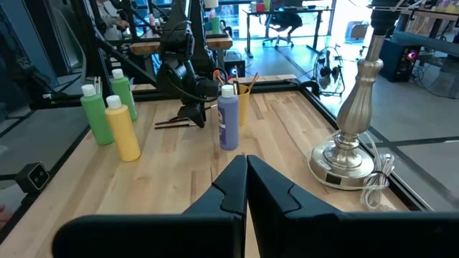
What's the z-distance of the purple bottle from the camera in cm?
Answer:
52.6
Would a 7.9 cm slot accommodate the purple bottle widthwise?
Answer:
yes
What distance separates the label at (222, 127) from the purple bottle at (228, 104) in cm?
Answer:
6.8
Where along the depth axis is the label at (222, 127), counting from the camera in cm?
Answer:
56.8
